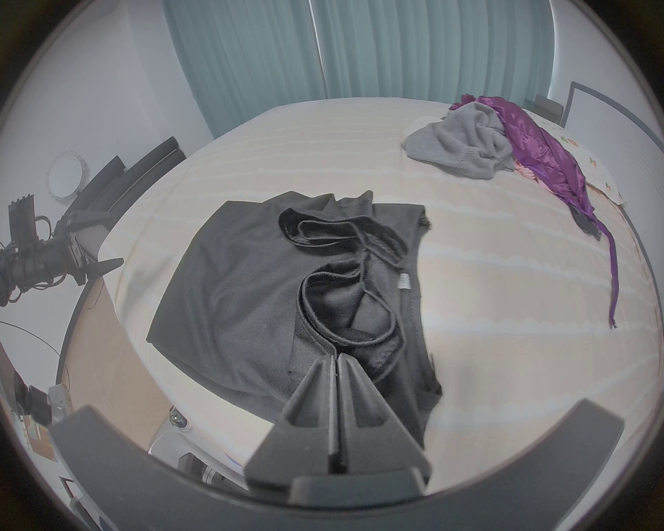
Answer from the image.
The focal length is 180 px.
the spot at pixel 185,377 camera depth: 13 cm.
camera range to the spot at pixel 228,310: 15 cm.
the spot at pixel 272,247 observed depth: 18 cm.
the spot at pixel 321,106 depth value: 74 cm.
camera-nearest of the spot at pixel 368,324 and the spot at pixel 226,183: The spot at pixel 368,324.
